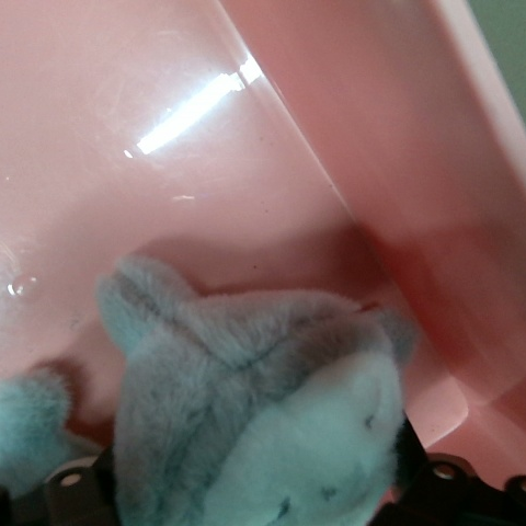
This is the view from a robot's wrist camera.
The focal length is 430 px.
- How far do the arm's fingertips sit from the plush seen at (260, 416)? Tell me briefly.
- The gap is 50 mm.
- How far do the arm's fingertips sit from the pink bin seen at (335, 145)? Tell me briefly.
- The gap is 105 mm.
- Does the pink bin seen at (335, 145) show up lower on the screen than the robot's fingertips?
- No.
